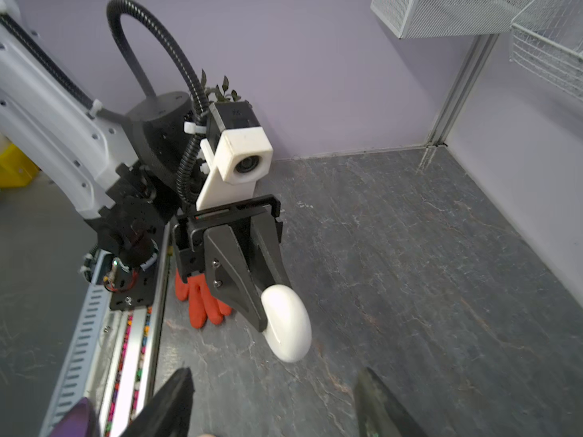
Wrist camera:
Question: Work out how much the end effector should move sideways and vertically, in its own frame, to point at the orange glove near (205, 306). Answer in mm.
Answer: left: 105 mm and down: 216 mm

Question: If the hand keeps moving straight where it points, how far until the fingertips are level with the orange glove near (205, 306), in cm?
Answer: about 28.0 cm

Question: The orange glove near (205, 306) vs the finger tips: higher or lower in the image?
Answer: higher

